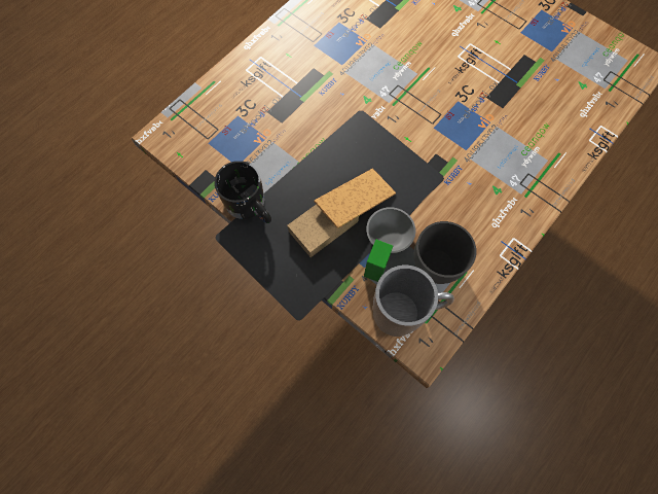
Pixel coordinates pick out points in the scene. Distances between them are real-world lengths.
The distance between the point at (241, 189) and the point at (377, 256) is 27.8 centimeters.
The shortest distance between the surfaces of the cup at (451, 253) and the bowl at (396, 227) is 1.1 centimeters.
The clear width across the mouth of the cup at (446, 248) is 8.4 centimeters.
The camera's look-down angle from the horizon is 70°.
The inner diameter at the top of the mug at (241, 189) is 6.8 centimeters.
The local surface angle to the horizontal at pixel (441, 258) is 1°.
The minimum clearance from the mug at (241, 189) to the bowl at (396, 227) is 15.6 centimeters.
